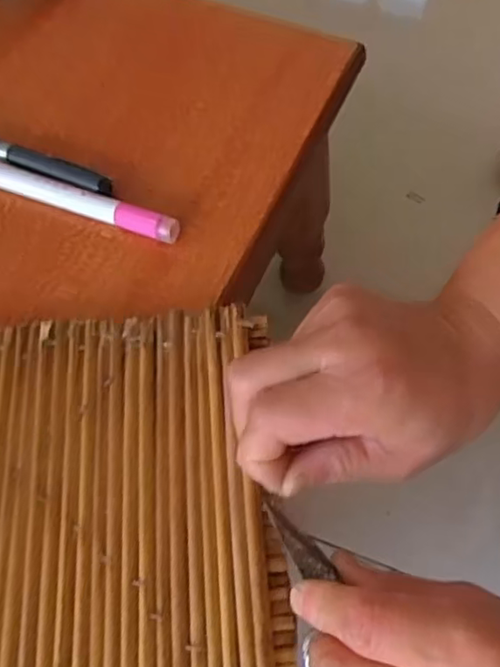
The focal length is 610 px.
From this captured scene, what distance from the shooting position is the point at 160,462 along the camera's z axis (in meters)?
0.267

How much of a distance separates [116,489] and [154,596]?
4.7 cm

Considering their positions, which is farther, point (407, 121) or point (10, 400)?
point (407, 121)

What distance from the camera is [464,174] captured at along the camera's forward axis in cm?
81.6

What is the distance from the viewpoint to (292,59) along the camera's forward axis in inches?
14.90

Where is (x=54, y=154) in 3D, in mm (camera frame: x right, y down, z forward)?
(-103, -96, 359)

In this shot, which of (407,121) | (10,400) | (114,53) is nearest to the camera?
(10,400)

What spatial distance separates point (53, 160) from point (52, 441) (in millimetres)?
160

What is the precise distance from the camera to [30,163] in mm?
352

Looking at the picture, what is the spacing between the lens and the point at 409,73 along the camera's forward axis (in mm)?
791

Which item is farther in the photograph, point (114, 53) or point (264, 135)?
point (114, 53)

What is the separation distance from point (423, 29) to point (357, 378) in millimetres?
704

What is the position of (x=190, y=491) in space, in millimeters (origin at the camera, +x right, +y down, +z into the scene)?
(-24, 68, 260)

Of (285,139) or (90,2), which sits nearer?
(285,139)

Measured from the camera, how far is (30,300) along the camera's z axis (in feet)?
1.062

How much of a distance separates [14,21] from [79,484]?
291 millimetres

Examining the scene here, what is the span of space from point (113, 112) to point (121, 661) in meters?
0.286

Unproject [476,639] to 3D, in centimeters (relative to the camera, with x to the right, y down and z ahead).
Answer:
(7.2, 9.8, 17.9)

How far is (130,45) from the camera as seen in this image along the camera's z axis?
1.288 feet

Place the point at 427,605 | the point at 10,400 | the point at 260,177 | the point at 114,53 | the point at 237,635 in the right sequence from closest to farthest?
1. the point at 427,605
2. the point at 237,635
3. the point at 10,400
4. the point at 260,177
5. the point at 114,53

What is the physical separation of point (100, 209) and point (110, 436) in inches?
4.86

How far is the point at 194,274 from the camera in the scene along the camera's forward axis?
0.314 metres

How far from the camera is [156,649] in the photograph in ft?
0.757
